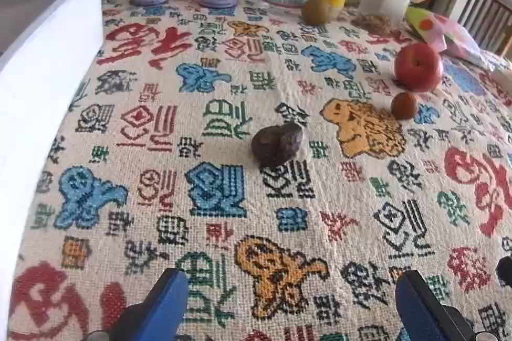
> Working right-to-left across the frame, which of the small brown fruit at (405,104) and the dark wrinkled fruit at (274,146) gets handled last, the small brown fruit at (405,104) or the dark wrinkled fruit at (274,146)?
The dark wrinkled fruit
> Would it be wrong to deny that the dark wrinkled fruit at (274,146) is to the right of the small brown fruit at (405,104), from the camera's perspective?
No
